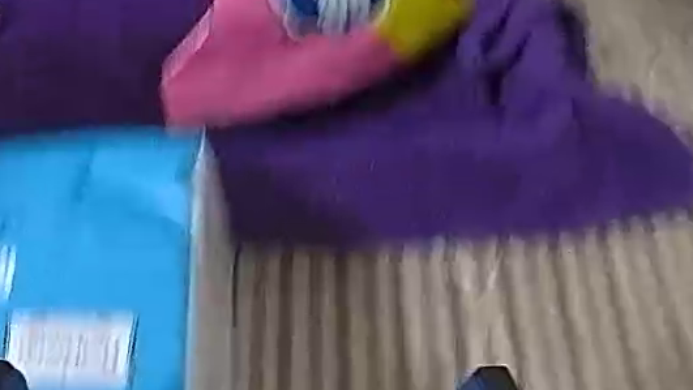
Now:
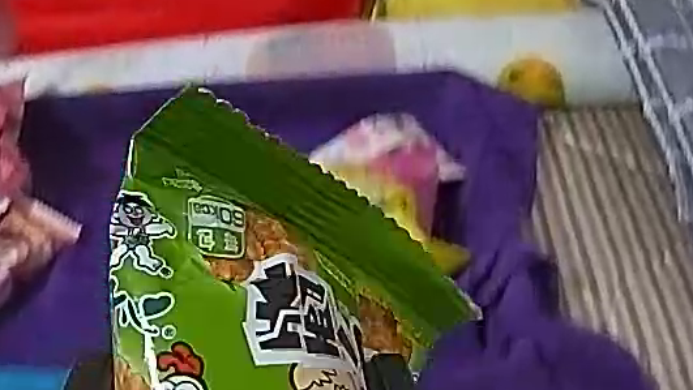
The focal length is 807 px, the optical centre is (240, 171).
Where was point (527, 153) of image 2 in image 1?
out of view
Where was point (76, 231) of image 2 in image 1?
out of view
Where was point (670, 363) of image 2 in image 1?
out of view
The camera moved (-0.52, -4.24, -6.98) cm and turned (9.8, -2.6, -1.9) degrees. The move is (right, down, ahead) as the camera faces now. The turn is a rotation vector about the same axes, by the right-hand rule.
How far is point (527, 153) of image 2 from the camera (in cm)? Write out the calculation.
Same point in image 1: out of view, so can't triangulate
Depth by eye ≈ 39.3 cm
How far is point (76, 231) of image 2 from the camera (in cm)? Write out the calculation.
Same point in image 1: out of view, so can't triangulate
Depth by eye ≈ 40.6 cm
